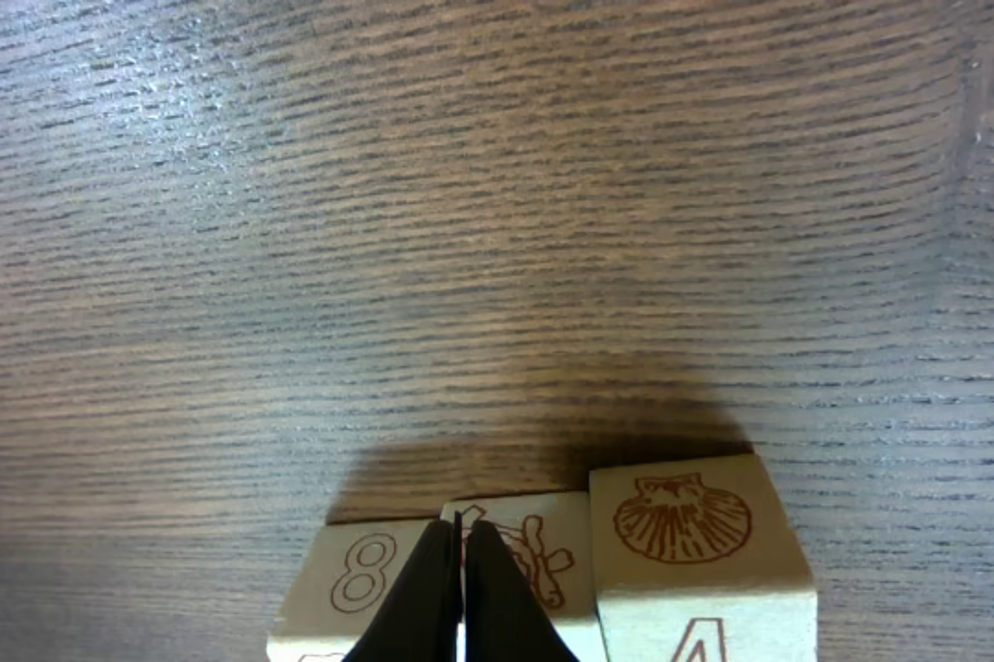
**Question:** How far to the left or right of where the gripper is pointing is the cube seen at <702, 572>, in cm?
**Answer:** right by 3.5 cm

